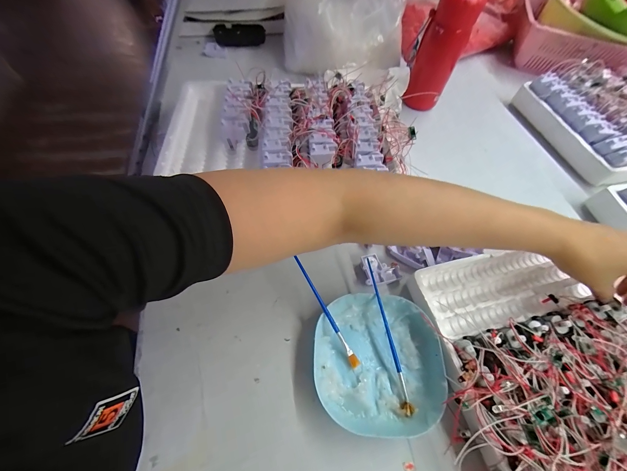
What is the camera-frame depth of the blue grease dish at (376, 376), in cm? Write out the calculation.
Opposite edges: (382, 295), (381, 437)
True span parallel to the image plane ≈ 15.3 cm
Apparent span = √((382 - 381)² + (437 - 295)²) = 142 px
Focal length ≈ 260 px
Distance from the camera = focal length · true span / apparent span = 260 · 15.3 / 142 = 28.0 cm
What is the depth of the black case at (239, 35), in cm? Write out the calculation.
Opposite edges: (213, 35), (266, 35)
True span parallel to the image plane ≈ 12.5 cm
Apparent span = 266 - 213 = 53 px
Distance from the camera = focal length · true span / apparent span = 260 · 12.5 / 53 = 61.3 cm
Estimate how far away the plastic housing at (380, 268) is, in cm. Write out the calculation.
Opposite edges: (361, 267), (398, 267)
True span parallel to the image plane ≈ 4.7 cm
Apparent span = 398 - 361 = 37 px
Distance from the camera = focal length · true span / apparent span = 260 · 4.7 / 37 = 33.0 cm
